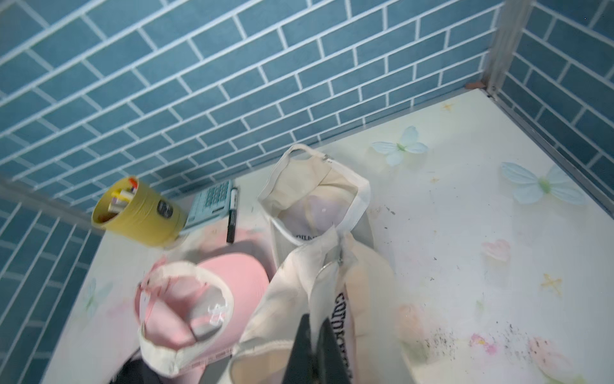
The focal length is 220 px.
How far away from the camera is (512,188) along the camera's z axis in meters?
0.382

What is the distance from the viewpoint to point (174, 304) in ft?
1.401

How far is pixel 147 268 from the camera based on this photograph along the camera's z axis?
553 millimetres

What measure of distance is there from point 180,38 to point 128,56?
106 mm

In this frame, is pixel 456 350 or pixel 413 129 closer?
pixel 456 350

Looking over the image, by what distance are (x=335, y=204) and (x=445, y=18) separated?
0.404 meters

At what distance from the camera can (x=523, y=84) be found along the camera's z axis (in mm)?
478

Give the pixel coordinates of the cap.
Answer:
(299,292)

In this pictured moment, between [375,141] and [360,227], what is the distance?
219 mm

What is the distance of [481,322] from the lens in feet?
1.000

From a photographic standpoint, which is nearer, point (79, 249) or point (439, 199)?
point (439, 199)

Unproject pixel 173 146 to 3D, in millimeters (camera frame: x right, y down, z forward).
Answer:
(-355, -128, 560)

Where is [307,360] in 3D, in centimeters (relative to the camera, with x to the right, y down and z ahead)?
(-0.1, 4.8, 6.9)

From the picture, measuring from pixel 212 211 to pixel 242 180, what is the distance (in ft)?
0.380

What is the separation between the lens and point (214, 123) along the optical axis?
52.9cm

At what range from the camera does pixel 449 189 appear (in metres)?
0.415

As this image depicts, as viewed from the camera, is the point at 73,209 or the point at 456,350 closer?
the point at 456,350

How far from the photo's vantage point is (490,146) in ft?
1.433
